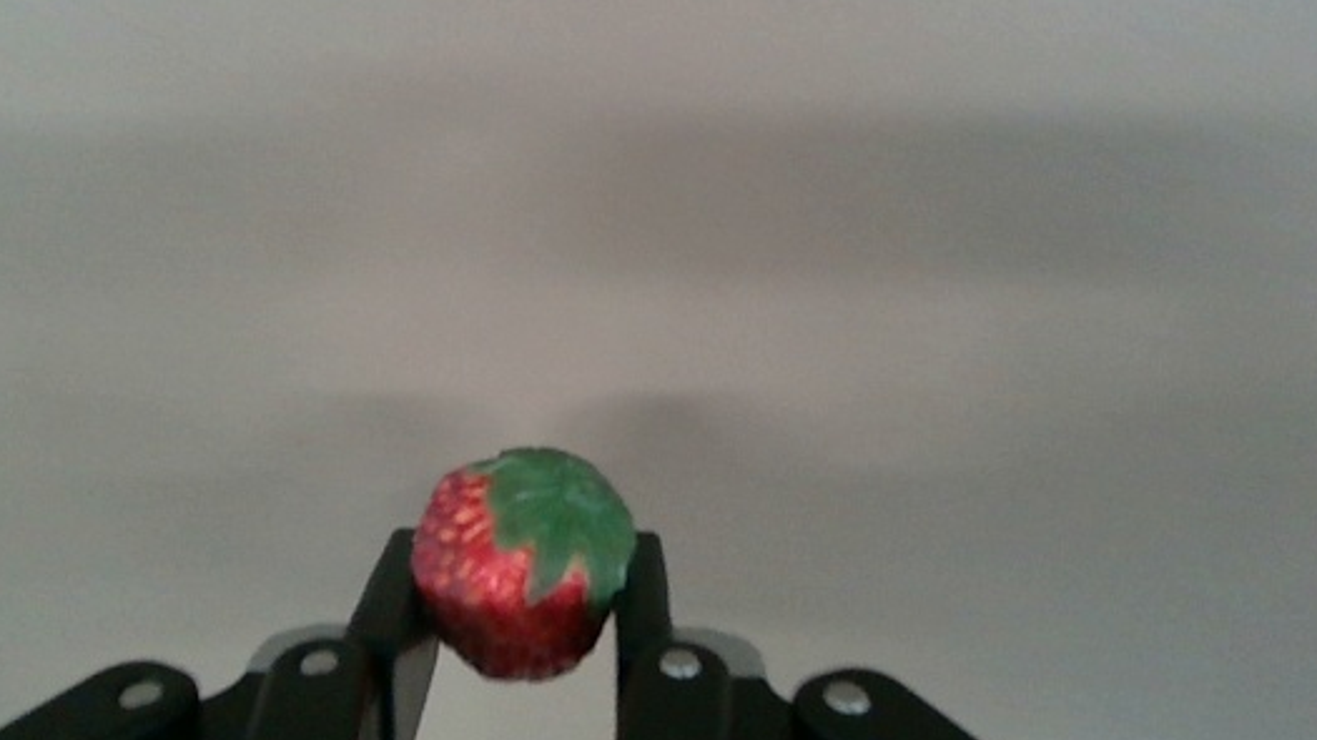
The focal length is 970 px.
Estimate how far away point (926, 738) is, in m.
0.102
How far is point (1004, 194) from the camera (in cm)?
17.6
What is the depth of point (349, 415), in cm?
18.9
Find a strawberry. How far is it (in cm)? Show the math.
Position in the image: (523, 535)
Endpoints: (467, 660), (569, 456)
Size in pixels = sqrt((569 - 467)**2 + (660 - 456)**2) = 228 px
Real size ~ 3.2 cm
Distance = focal length * real size / size in pixels = 970 * 3.2 / 228 = 13.6 cm
